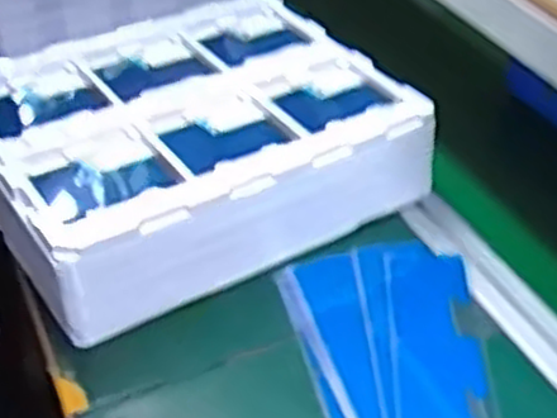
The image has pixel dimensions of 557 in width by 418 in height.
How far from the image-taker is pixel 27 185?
702 mm

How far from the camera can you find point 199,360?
0.657 m

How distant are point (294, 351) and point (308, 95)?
0.753 ft

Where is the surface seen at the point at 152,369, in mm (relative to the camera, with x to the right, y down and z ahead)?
(-86, 111, 652)

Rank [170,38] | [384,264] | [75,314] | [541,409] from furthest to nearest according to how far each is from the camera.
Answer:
[170,38] → [384,264] → [75,314] → [541,409]

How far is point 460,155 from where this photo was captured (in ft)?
3.280

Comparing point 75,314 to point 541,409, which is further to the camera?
point 75,314

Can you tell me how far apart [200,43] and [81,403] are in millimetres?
359

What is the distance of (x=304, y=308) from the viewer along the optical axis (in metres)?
0.695

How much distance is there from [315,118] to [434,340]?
0.211 metres

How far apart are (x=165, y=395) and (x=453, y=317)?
8.37 inches

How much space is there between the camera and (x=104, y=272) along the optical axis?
64.8cm

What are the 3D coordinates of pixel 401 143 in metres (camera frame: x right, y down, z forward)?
(0.099, -0.052, 0.729)

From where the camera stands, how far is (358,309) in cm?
68.5

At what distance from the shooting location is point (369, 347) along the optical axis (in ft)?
2.110

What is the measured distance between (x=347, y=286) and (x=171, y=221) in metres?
0.148

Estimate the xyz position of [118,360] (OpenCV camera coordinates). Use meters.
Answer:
(-0.112, 0.107, 0.666)

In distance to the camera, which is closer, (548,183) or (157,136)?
(157,136)

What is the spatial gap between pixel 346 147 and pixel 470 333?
0.563 feet

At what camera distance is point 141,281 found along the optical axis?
2.174 ft

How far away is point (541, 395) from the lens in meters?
0.605

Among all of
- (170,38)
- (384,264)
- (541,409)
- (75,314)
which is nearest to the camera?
(541,409)

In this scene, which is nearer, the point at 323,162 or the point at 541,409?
the point at 541,409
